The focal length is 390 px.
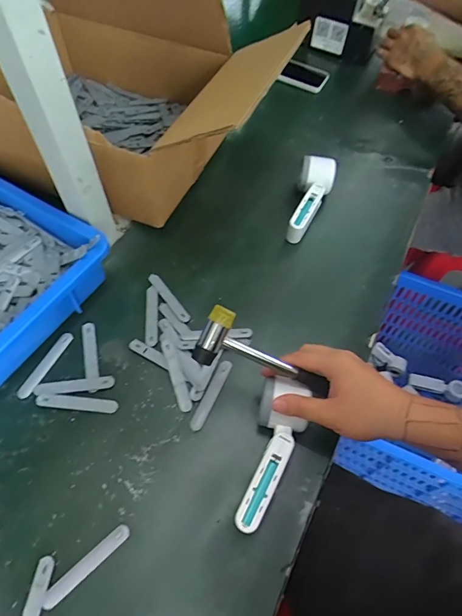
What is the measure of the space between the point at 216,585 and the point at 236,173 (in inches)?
25.31

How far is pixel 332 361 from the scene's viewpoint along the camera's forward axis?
0.424 meters

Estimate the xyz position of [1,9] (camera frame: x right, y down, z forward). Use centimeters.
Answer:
(-18.5, -24.0, 31.7)

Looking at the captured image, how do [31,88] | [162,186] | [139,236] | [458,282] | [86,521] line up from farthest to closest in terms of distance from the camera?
[458,282]
[139,236]
[162,186]
[86,521]
[31,88]

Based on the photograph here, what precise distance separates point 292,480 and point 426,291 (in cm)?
78.8

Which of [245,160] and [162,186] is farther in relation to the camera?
[245,160]

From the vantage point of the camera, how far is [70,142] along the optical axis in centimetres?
44.0

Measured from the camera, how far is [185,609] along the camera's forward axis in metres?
0.383

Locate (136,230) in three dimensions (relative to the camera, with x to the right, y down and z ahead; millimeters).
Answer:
(-149, -122, 622)

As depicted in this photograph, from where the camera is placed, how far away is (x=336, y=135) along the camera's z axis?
827 mm

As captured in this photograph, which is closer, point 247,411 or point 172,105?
point 247,411

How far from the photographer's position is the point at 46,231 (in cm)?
55.3

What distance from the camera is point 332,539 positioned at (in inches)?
17.96

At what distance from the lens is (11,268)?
0.523 m

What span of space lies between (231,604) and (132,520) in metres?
0.128

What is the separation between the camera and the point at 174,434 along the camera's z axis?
0.467 m

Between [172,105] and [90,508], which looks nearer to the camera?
[90,508]

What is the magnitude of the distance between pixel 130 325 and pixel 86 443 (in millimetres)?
156

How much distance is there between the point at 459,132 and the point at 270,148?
59.4 cm

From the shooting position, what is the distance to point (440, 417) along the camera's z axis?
38.1 cm

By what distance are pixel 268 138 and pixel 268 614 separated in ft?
2.479

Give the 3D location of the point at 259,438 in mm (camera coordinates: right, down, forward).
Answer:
(34, 155, 465)

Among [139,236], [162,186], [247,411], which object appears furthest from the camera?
[139,236]
